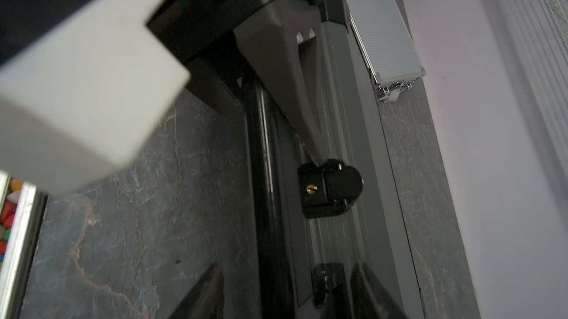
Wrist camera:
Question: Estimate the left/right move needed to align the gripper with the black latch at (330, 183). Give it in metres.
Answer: 0.023 to the right

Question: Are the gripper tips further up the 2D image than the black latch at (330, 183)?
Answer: no

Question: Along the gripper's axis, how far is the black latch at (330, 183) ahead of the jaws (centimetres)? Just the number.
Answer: 4.3

